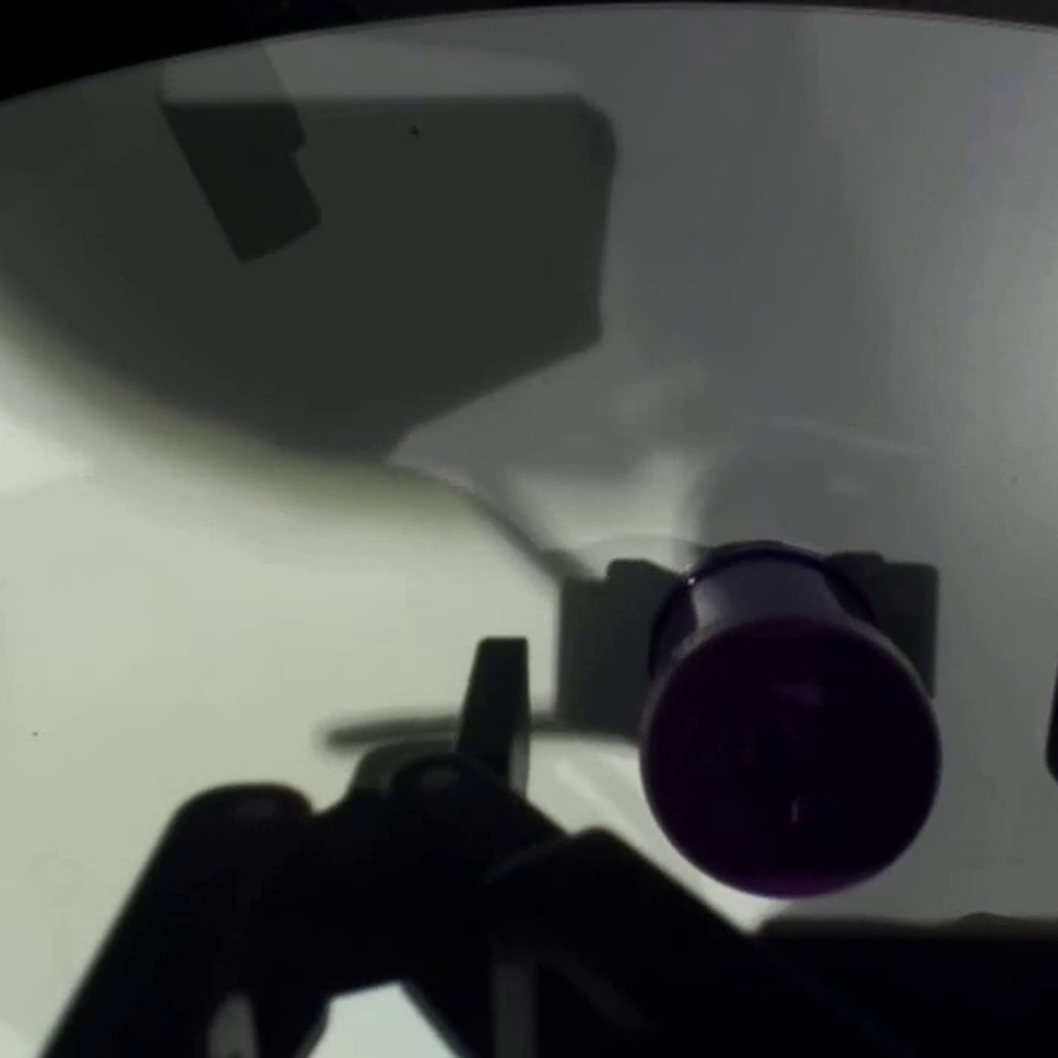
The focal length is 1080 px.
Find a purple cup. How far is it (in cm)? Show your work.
Position in the image: (788, 722)
Endpoints: (642, 720), (933, 720)
Apparent size = 933 - 642 = 291 px
Real size ≈ 4.3 cm
Depth = focal length * real size / apparent size = 1080 * 4.3 / 291 = 16.0 cm
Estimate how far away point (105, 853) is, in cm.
23.9
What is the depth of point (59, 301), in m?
0.215
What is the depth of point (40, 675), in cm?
23.2
